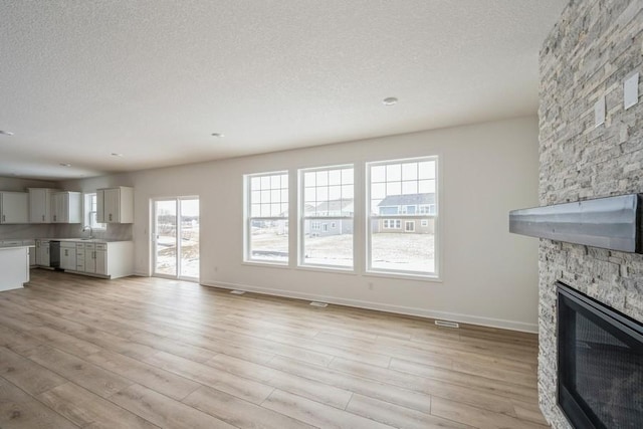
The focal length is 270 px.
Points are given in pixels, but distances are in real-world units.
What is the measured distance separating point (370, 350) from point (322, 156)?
305 cm

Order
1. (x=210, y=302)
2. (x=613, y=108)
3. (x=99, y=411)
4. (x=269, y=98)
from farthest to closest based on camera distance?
(x=210, y=302), (x=269, y=98), (x=99, y=411), (x=613, y=108)

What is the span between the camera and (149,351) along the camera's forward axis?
113 inches

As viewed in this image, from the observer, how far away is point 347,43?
1953mm

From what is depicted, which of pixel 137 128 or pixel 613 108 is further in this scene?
pixel 137 128

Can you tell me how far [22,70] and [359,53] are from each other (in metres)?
2.78

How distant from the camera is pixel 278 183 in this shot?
516cm

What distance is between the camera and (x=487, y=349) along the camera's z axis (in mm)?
2891

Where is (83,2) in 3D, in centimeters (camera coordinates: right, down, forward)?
(-139, -124, 156)

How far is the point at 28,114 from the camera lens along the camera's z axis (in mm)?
3119

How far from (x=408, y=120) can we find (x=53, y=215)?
10310 millimetres

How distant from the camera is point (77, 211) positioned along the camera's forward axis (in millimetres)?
7922

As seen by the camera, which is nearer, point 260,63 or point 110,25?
point 110,25

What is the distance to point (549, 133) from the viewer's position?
1.95 meters

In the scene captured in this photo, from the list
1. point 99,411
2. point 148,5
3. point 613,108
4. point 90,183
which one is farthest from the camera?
point 90,183

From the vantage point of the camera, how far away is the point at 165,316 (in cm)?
388

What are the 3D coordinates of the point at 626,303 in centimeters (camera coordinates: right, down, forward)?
(130, 38, 114)

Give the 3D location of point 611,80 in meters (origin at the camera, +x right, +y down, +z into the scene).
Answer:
(1.36, -0.63, 1.25)

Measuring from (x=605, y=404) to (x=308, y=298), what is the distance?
12.3 ft

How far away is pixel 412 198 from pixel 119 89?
3789 mm

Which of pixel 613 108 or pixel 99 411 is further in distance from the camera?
pixel 99 411

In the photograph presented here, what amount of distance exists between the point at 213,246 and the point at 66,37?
4322 mm

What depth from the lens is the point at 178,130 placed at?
3764mm
